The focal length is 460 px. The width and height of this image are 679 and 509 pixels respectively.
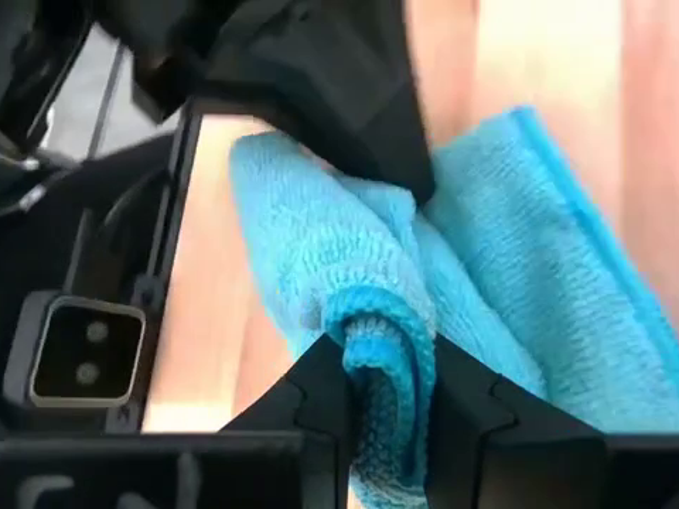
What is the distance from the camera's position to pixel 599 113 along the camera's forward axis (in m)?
0.138

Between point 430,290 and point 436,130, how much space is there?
0.256 ft

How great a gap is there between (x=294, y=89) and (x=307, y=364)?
0.262 feet

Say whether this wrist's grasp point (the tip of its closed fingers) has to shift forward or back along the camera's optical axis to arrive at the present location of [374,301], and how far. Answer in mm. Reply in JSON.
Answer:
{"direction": "back", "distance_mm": 26}

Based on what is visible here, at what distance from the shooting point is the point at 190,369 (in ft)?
0.680

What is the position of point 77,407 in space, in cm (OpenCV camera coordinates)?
(-11.1, 6.5, 19.1)

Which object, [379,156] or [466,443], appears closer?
[466,443]

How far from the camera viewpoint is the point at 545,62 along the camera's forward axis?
15.2cm

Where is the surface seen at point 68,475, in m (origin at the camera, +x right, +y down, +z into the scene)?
(-0.020, 0.017, 0.034)

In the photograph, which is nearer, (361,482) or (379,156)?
(361,482)

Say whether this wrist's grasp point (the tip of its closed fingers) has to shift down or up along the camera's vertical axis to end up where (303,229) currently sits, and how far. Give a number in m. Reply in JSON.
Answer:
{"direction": "up", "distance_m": 0.025}

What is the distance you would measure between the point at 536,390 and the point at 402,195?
0.060m

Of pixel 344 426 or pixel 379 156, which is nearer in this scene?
pixel 344 426

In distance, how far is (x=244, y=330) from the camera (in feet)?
0.642

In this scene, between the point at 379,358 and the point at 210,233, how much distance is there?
16.7 cm

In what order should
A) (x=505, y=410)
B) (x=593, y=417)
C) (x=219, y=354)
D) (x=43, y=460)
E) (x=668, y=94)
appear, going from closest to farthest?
(x=43, y=460) → (x=505, y=410) → (x=593, y=417) → (x=668, y=94) → (x=219, y=354)

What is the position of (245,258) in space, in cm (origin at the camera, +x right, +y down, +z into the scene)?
(-4.2, 0.2, 20.6)

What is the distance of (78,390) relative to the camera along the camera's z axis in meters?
0.191

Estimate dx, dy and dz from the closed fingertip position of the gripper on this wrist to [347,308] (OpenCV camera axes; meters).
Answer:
(-0.009, -0.009, -0.025)

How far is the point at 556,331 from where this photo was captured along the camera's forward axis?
113 millimetres

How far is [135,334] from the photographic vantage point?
21.2 cm

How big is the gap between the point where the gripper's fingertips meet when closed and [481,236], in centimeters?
4.2

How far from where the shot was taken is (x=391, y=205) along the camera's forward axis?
121 millimetres

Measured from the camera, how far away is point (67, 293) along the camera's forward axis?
0.192 meters

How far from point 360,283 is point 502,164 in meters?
0.065

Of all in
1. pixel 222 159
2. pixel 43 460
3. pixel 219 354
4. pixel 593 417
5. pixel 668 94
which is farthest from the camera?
pixel 222 159

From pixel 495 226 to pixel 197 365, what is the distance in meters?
0.146
